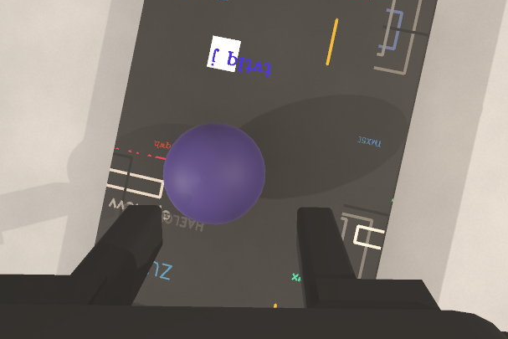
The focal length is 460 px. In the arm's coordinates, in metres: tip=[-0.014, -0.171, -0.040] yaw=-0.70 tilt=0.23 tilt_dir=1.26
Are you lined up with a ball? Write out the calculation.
Ball: at (214, 173)
Spot straight below the gripper: (252, 199)
Offset right in the picture ≈ -0.012 m
Offset up in the picture ≈ 0.010 m
Picture right, in the arm's axes = (cos(yaw), sin(yaw)) = (cos(-0.70), sin(-0.70)) = (0.765, -0.644)
Picture up, in the arm's axes = (-sin(yaw), cos(yaw)) = (0.644, 0.765)
Move = offset right × picture right + offset up × picture up = -0.012 × (0.765, -0.644) + 0.010 × (0.644, 0.765) = (-0.003, 0.015) m
New position = tip + move = (-0.014, -0.171) + (-0.003, 0.015) = (-0.017, -0.156) m
Distance to move = √((-0.003)² + 0.015²) = 0.015 m
Lined up (within 0.02 m)? 0.015 < 0.02, so yes
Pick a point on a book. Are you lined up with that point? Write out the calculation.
Book: at (285, 89)
Spot straight below the gripper: (252, 199)
Offset right in the picture ≈ 0.011 m
Offset up in the picture ≈ 0.043 m
Picture right, in the arm's axes = (cos(yaw), sin(yaw)) = (cos(-0.70), sin(-0.70)) = (0.765, -0.644)
Picture up, in the arm's axes = (-sin(yaw), cos(yaw)) = (0.644, 0.765)
Move = offset right × picture right + offset up × picture up = 0.011 × (0.765, -0.644) + 0.043 × (0.644, 0.765) = (0.036, 0.026) m
New position = tip + move = (-0.014, -0.171) + (0.036, 0.026) = (0.022, -0.145) m
Distance to move = √(0.036² + 0.026²) = 0.044 m
Lined up (within 0.02 m)? 0.044 ≥ 0.02, so no
